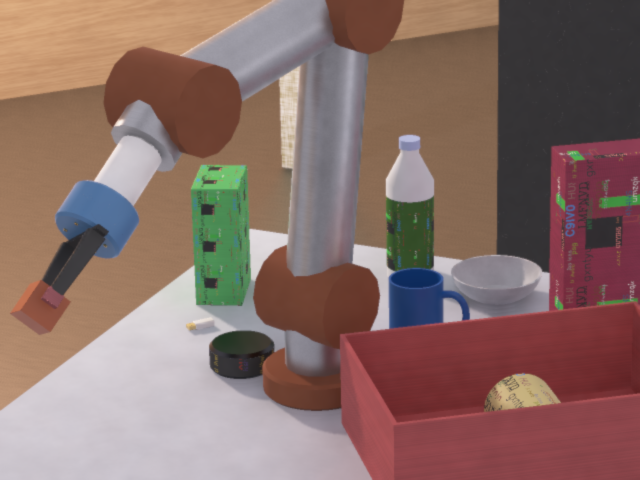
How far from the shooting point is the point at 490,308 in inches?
123.88

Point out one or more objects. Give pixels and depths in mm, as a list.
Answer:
- can (240, 354): 2936 mm
- plug (201, 324): 3097 mm

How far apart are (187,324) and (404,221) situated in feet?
1.137

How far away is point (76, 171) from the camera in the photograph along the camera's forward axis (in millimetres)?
5506

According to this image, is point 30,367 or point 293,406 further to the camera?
point 30,367

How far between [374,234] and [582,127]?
3.519ft

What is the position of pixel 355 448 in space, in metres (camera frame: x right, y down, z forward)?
(0.043, 0.251, 2.755)

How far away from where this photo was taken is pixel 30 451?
2.767m

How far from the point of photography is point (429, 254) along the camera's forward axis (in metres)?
3.235

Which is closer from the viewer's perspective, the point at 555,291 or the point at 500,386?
the point at 500,386

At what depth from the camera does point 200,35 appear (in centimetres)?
623.0

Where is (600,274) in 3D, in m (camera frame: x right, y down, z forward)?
(0.360, 0.044, 2.933)

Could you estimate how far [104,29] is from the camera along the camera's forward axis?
6.107 meters

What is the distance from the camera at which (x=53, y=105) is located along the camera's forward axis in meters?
5.993

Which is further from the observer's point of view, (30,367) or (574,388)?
(30,367)

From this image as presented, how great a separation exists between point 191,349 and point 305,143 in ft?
1.296

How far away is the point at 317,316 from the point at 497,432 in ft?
1.081

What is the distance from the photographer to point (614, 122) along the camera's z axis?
4.047 m
